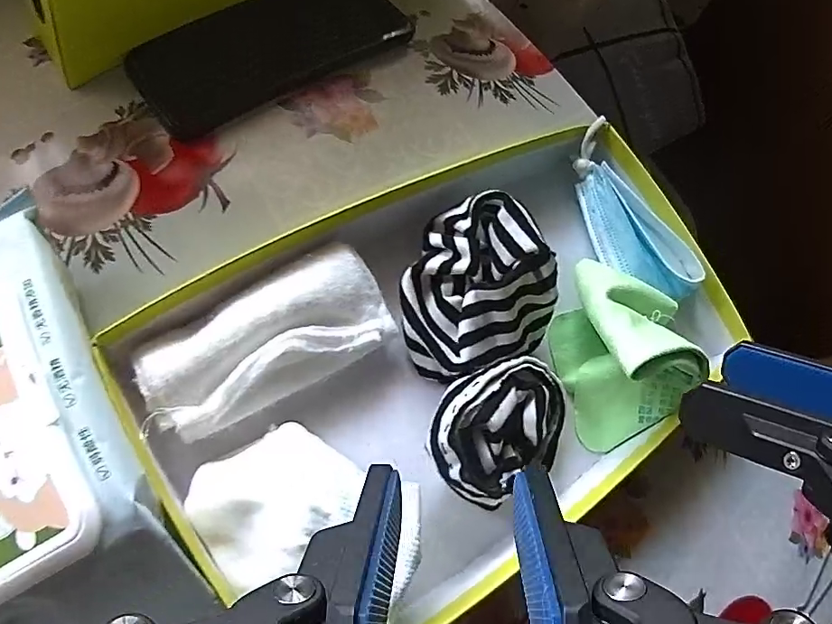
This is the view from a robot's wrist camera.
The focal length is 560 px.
larger camera distance the black phone at (266,52) or the shallow yellow-green tray at (361,213)	the black phone
width (the rolled white towel at (266,341))	43 millimetres
foreground pick, the green cloth at (619,350) vs the blue face mask at (637,233)	the green cloth
